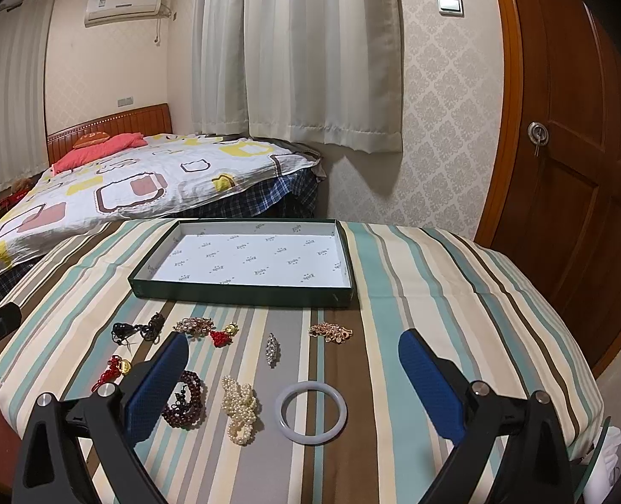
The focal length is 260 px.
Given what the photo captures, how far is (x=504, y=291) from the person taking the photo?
1.273 ft

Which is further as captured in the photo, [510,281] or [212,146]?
[212,146]

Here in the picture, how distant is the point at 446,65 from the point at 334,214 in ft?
2.696

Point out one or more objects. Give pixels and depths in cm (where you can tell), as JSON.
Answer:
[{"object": "wooden door", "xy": [577, 183]}, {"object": "striped cloth", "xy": [427, 310], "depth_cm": 34.5}, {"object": "pearl string", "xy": [239, 409]}, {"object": "white bangle", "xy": [312, 411]}, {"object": "crystal brooch", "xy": [273, 349], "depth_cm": 27.9}, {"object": "shallow green box", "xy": [239, 292], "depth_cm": 32.8}]

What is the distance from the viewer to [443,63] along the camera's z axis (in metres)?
0.594

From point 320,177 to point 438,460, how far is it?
110.8 cm

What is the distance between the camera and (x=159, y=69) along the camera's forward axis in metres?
1.939

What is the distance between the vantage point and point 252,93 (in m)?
1.148

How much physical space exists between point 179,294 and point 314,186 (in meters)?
0.935

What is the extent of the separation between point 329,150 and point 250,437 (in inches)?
42.47

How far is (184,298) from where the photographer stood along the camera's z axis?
33.4 centimetres

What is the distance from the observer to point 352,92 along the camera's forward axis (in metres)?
0.776

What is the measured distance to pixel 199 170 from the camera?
882 millimetres

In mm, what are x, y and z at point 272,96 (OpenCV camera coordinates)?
(-165, -728, 1046)

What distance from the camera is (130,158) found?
46.80 inches

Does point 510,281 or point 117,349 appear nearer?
point 117,349

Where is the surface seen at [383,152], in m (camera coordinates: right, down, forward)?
(0.280, -0.373, 0.904)

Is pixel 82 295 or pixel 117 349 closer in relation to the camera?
pixel 117 349
